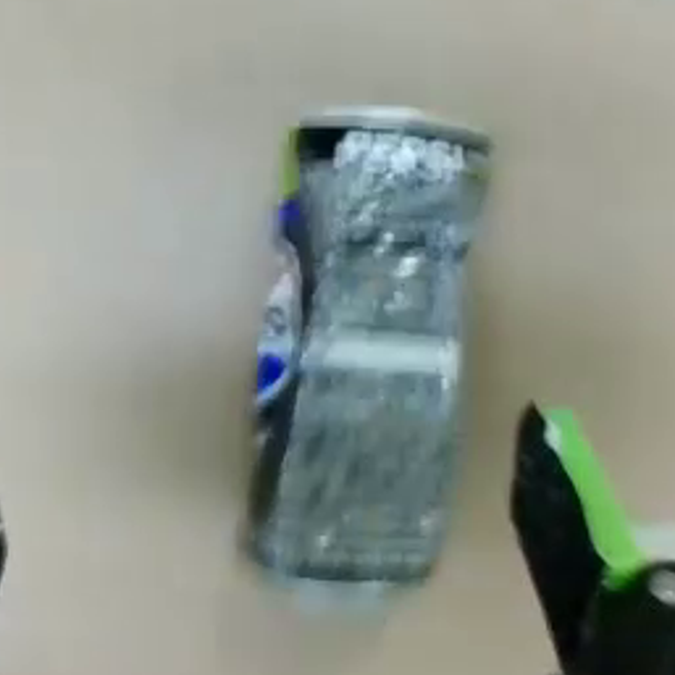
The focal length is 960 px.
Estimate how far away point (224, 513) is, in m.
0.259
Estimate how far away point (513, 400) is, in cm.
25.2
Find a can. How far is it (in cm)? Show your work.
Location: (387, 185)
Opposite edges: (337, 582), (390, 109)
Size in pixels = sqrt((390 - 337)^2 + (582 - 109)^2) = 476 px
Real size ≈ 10.7 cm
Distance from the camera = focal length * real size / size in pixels = 960 * 10.7 / 476 = 21.6 cm
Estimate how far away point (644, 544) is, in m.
0.108
